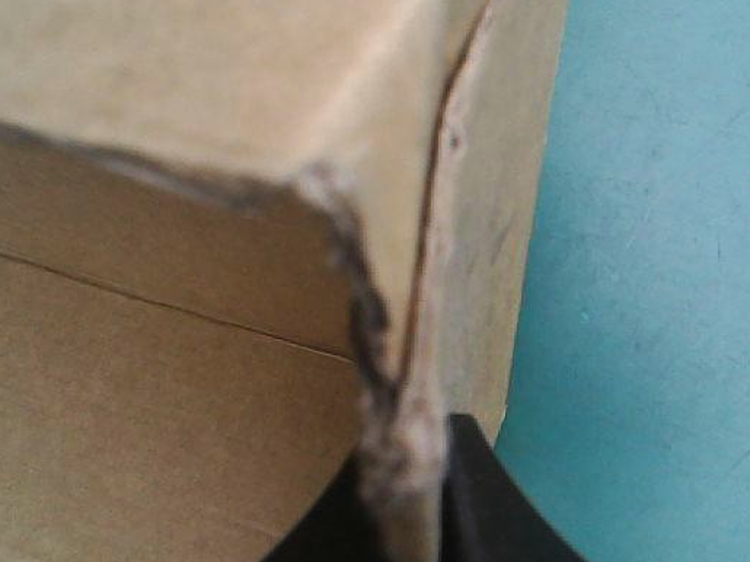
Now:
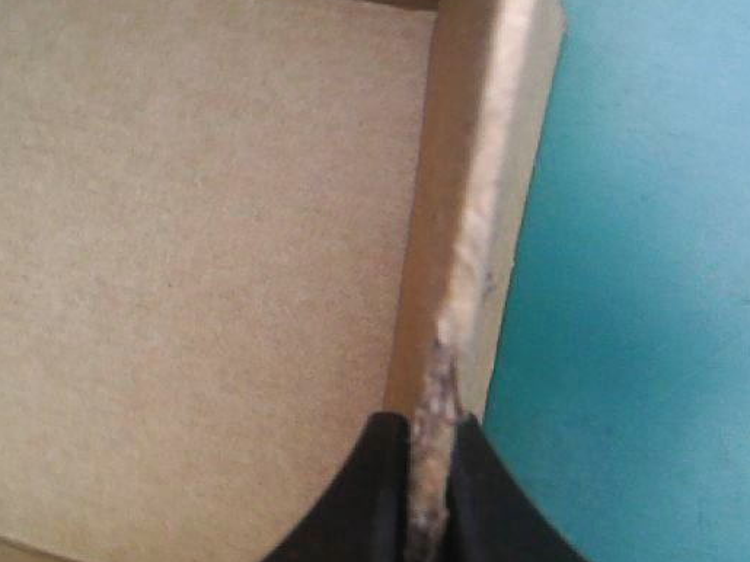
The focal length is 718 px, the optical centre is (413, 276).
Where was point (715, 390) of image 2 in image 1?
[730, 150]
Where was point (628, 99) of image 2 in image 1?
out of view
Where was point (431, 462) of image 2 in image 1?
moved
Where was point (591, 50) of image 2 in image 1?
out of view
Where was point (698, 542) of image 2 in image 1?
[719, 271]
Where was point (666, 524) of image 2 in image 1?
[693, 260]
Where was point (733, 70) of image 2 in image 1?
out of view
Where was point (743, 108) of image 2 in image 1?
out of view
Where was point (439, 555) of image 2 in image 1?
on the gripper
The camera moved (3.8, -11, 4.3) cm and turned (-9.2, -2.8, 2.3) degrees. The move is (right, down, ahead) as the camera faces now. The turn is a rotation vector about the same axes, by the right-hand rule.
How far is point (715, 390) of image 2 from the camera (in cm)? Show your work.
Same point in image 1: (730, 150)
Lens distortion: small
With the camera's turn undone = (730, 150) rotated by (9.2, 2.8, -2.3) degrees = (780, 7)
Disparity in y = 7 - 390 = -383 px
Pixels from centre = 7 - 276 = -269 px
Depth = (focal length × move down - pixels from centre × move ahead) / disparity = (718 × (-11) - (-269) × 4.3) / (-383) = (-7898 - (-1156.7)) / (-383) = -6741.3 / (-383) = 17.6 cm
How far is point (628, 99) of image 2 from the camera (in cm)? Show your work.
Same point in image 1: out of view, so can't triangulate
Depth ≈ 17.3 cm
